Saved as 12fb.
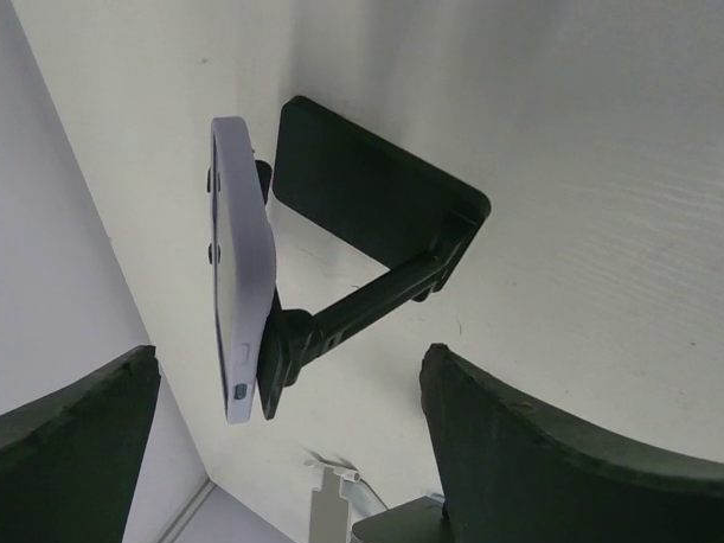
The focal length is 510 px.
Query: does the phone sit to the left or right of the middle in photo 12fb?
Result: left
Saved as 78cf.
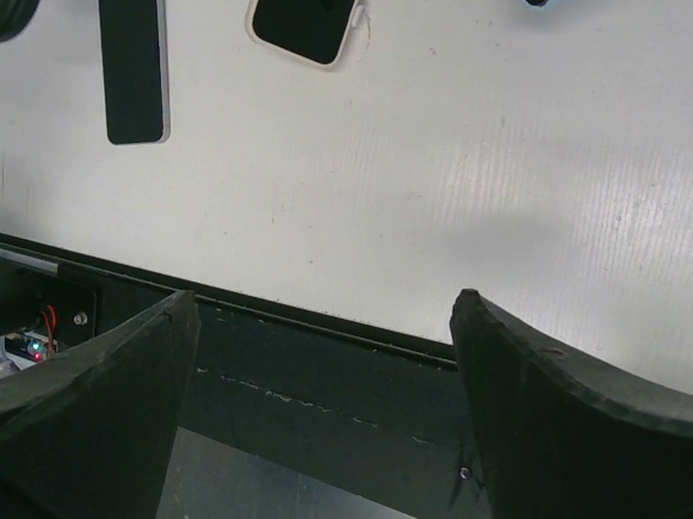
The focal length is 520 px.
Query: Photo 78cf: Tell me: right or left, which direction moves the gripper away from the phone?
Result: right
